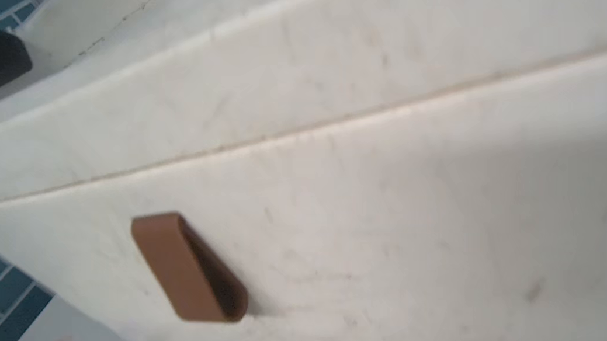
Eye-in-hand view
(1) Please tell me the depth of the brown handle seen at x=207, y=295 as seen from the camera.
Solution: 11.2 centimeters
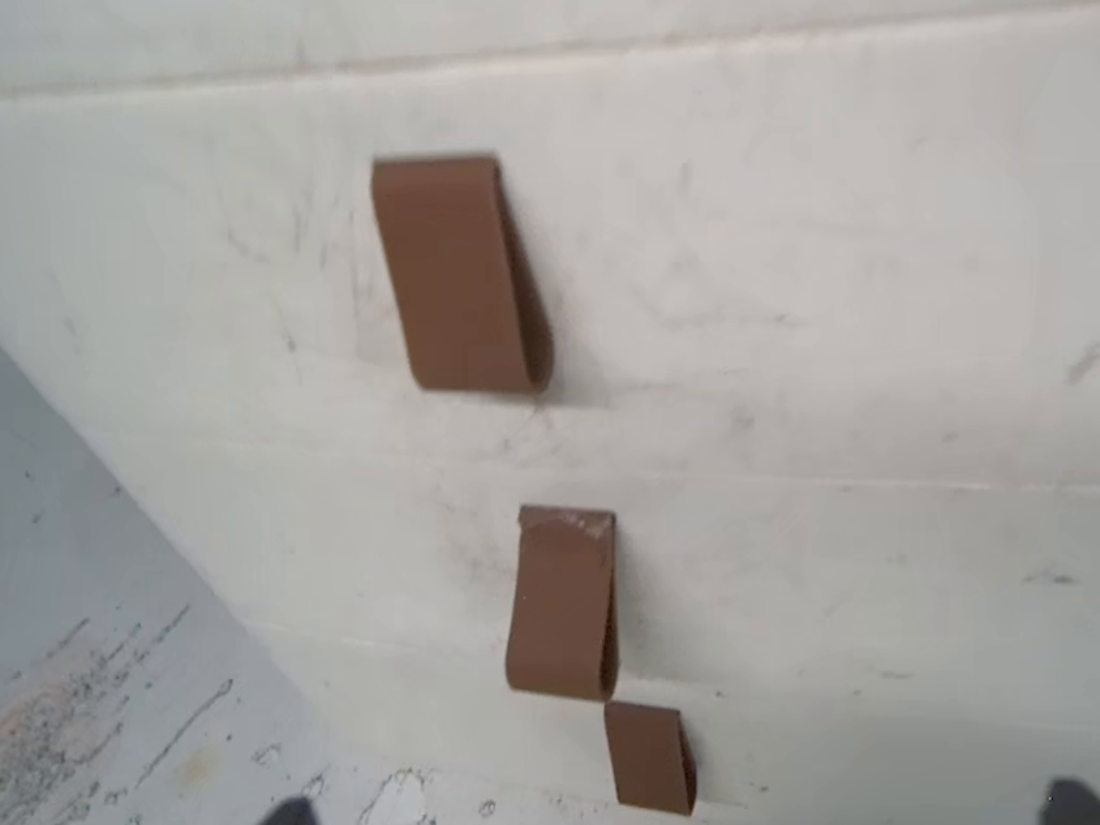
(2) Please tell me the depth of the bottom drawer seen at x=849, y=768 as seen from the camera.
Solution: 22.7 centimeters
